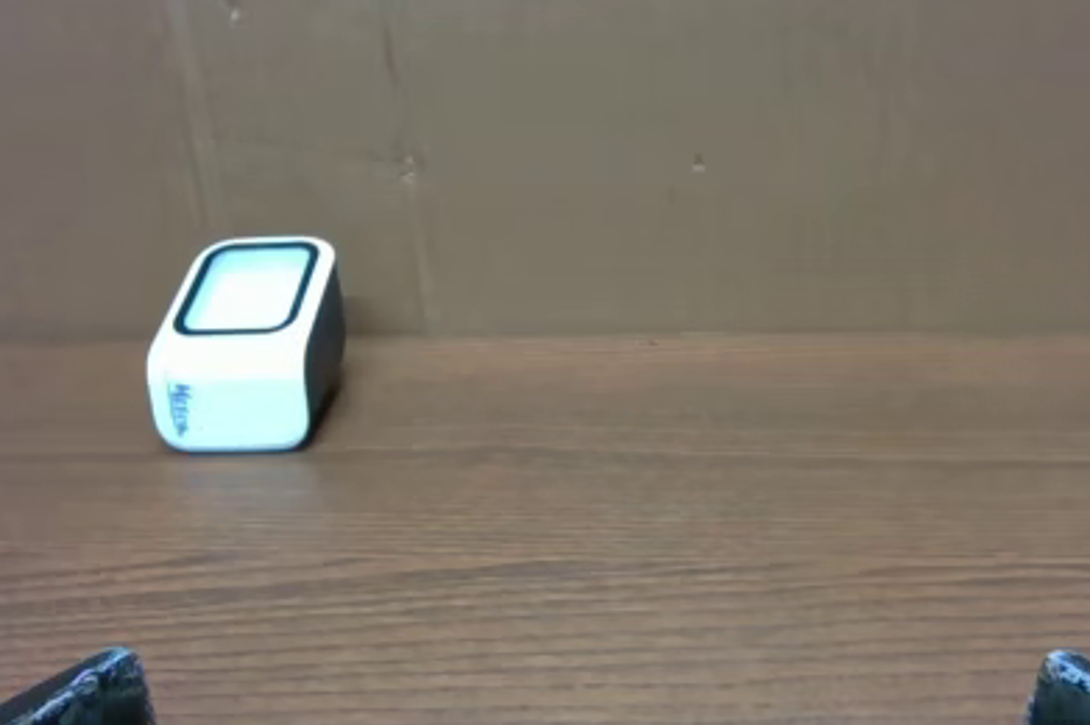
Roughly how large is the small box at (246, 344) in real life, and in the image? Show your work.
Physical size ≈ 10.4 cm
Endpoints: (154, 344), (341, 344)
Apparent size = 341 − 154 = 187 px
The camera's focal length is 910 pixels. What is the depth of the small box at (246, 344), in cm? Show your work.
Depth = focal length × physical size / apparent size = 910 × 10.4 / 187 = 50.6 cm
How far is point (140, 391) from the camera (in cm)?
59.7
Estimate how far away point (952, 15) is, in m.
0.549
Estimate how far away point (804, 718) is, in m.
0.325
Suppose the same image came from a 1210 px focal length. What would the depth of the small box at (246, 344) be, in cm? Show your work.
Depth = focal length × physical size / apparent size = 1210 × 10.4 / 187 = 67.3 cm
